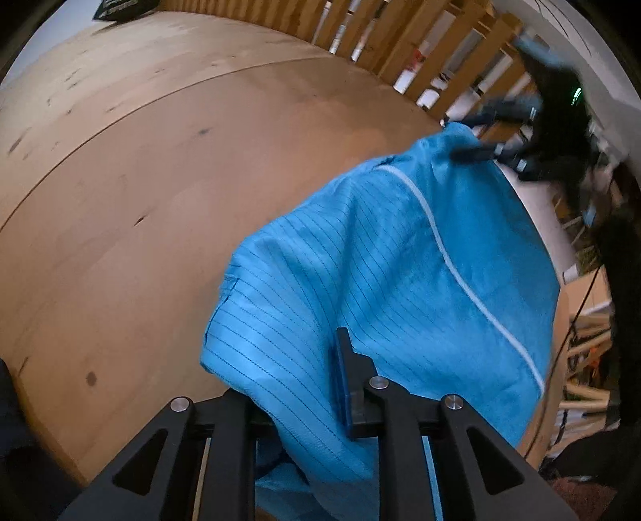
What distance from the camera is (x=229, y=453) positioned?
0.05 metres

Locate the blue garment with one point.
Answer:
[401, 257]

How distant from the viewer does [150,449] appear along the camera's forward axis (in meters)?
0.05

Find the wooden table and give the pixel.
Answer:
(140,180)

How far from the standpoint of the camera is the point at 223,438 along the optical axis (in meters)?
0.06
